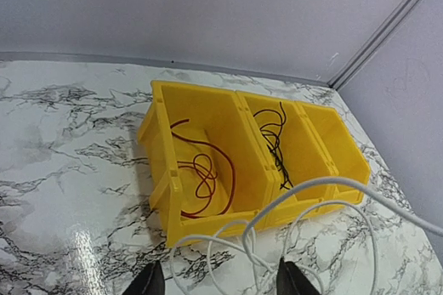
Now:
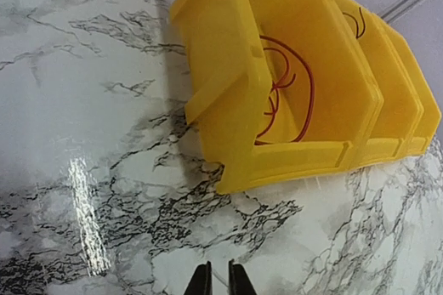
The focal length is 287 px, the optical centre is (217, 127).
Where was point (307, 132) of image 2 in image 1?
[231, 205]
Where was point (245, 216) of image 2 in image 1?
[190, 261]
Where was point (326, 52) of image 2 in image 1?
[241, 151]
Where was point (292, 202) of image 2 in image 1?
[226, 252]
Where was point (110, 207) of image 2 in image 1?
[108, 258]
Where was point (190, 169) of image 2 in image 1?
[154, 235]
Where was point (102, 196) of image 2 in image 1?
[104, 252]
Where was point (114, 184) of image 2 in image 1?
[110, 246]
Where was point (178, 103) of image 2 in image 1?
[144, 197]
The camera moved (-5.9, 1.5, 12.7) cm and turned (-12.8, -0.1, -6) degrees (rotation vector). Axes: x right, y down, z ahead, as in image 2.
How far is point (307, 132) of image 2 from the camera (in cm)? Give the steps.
In image 1: (231, 205)
Lens distortion: small
Corrected for the turn = (231, 205) rotated by (12.8, 0.1, 6) degrees = (226, 140)
Shift in x = 226 - 307 = -81 px
Pixels from centre = 226 - 217 = 9 px
Depth = (focal length * move right - pixels from centre * move ahead) / shift = (287 * (-5.9) - 9 * 12.7) / (-81) = (-1693.3 - 114.3) / (-81) = -1807.6 / (-81) = 22.3 cm
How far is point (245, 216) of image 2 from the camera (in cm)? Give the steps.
In image 1: (190, 261)
Lens distortion: too large to triangulate
Depth ~ 18.6 cm
